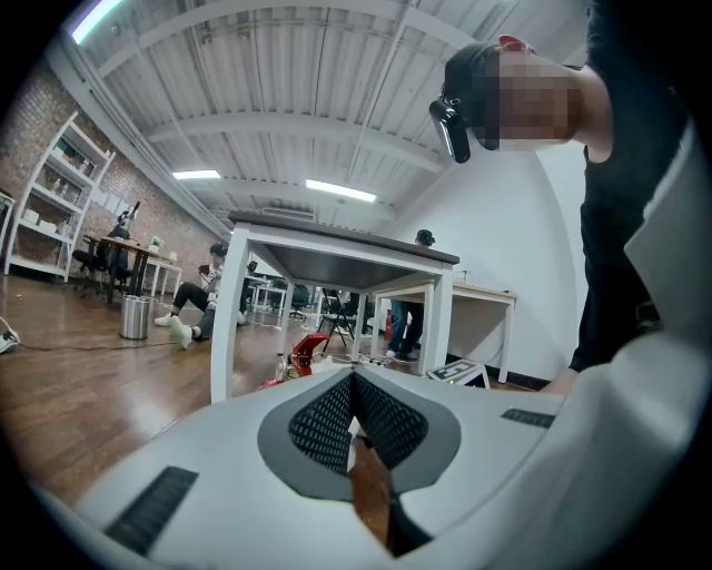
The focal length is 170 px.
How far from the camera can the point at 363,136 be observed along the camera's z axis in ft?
6.144

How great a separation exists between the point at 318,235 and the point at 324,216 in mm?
4519

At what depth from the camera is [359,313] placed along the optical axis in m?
1.610

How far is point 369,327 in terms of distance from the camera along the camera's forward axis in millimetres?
4021

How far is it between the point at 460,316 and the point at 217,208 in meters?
6.277

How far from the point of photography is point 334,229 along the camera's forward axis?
498 millimetres

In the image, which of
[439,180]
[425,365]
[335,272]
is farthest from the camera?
[439,180]

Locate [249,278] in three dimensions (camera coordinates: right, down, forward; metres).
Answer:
(-1.517, -0.029, 2.250)

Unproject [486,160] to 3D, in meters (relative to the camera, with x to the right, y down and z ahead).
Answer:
(1.655, -1.486, 1.476)

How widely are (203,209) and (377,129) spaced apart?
15.571 ft

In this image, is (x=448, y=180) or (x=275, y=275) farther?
(x=275, y=275)

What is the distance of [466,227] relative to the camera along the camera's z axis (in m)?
1.853

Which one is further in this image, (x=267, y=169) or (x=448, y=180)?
(x=267, y=169)

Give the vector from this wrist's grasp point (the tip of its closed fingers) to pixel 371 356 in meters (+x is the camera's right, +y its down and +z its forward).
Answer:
(0.191, 0.780, 1.627)

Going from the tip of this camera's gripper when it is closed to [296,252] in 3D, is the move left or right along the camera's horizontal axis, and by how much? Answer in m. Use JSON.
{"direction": "left", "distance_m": 0.252}

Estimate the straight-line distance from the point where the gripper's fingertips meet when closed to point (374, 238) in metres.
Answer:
0.458

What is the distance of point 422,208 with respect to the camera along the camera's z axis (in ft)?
9.435

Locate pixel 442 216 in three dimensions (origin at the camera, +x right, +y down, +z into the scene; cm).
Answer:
(138.7, -100.0, 233.2)

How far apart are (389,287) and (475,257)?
132.0 centimetres

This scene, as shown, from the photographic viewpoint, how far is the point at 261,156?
2.496m

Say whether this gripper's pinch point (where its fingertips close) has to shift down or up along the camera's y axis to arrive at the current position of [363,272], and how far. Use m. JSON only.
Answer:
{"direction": "up", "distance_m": 0.100}

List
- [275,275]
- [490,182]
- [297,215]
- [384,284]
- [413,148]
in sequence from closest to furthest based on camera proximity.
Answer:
1. [384,284]
2. [490,182]
3. [413,148]
4. [297,215]
5. [275,275]

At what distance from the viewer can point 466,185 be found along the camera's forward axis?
183.5 cm

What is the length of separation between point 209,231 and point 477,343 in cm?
685.6

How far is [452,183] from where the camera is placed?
2107 mm

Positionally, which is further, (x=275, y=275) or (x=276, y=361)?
(x=275, y=275)

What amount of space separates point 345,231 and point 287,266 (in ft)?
2.249
